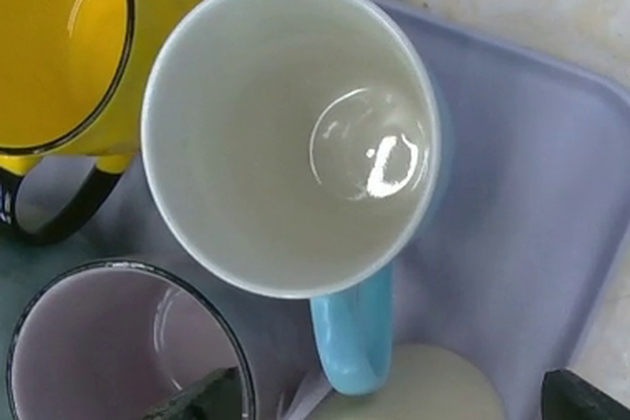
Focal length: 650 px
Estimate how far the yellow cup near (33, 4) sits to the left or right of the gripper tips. About 14.0 centimeters left.
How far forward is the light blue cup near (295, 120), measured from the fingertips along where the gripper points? 12.4 centimeters forward.
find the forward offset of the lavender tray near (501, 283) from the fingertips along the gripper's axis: Close to 9.5 centimeters.
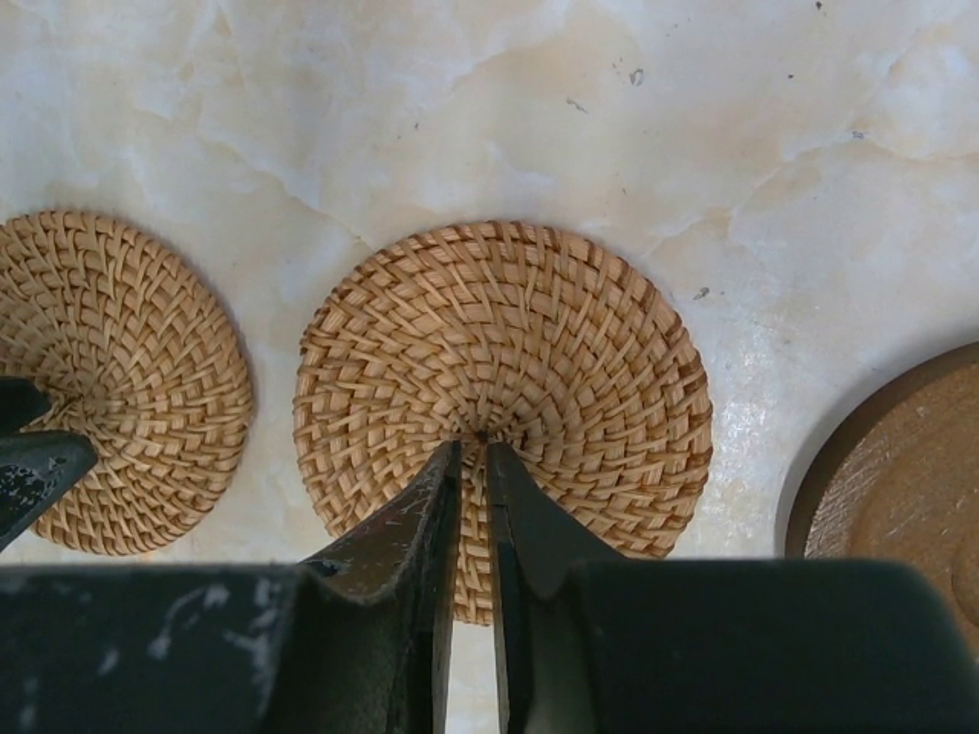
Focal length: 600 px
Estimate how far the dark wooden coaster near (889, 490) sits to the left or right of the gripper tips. About 9.5 centimeters right.
